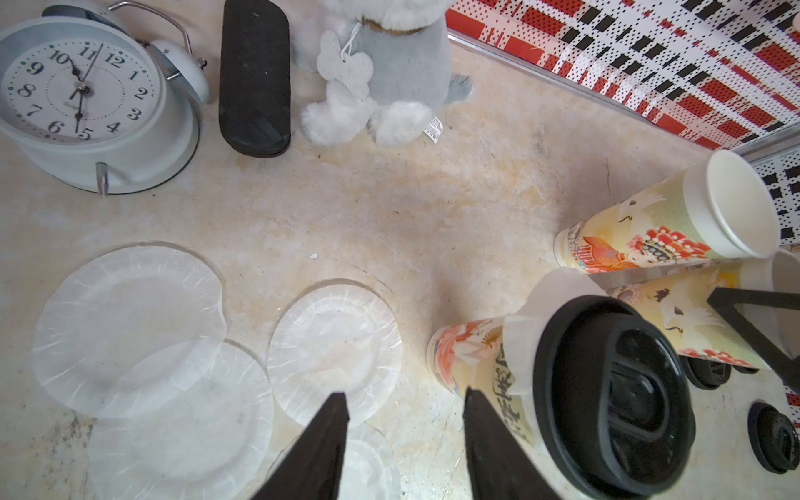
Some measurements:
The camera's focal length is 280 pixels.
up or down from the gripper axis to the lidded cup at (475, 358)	down
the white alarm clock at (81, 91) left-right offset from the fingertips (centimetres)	23.4 to the left
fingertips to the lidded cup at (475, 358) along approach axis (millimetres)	81
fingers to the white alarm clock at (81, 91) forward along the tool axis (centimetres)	16.7
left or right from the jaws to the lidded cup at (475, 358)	right
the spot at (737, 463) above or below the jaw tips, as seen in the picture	below
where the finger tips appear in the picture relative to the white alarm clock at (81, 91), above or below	below
